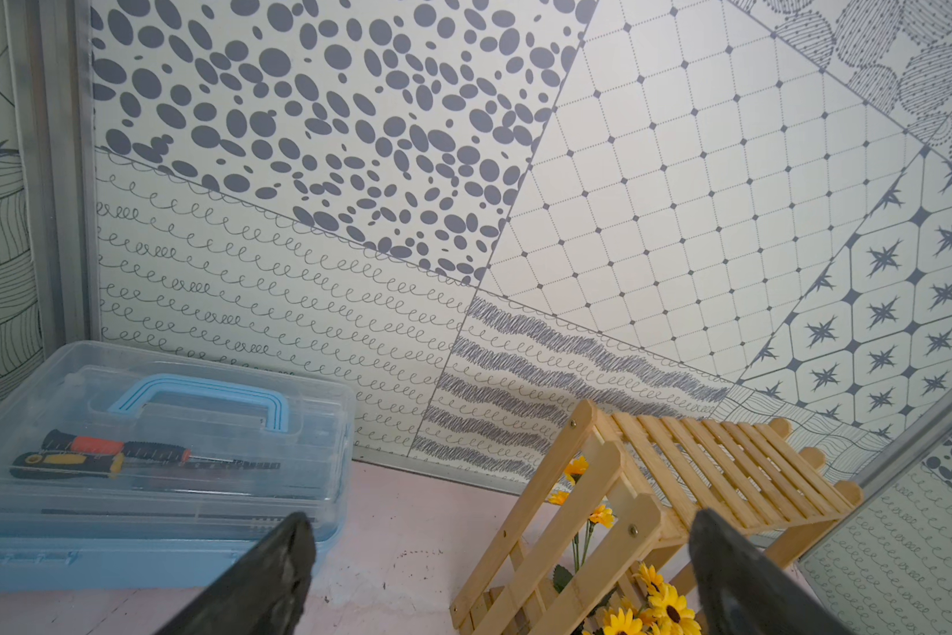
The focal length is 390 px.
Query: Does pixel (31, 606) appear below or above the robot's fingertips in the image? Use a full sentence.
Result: Pixel (31, 606) appears below the robot's fingertips in the image.
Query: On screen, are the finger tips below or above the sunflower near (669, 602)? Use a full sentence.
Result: The finger tips appear above the sunflower near (669, 602) in the picture.
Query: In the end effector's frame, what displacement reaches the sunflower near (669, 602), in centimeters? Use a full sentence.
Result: To bring the fingertips to the sunflower near (669, 602), the gripper must move 13.1 cm to the right, 24.0 cm down and 11.4 cm forward.
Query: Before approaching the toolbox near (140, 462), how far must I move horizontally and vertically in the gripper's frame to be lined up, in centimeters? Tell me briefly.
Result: You'd move 30.1 cm to the left and 16.3 cm down.
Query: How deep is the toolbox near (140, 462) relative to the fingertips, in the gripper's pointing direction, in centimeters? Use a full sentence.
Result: Measured along the approach axis, the fingertips are short of the toolbox by 17.4 cm.
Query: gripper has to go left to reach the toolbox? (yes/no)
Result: yes
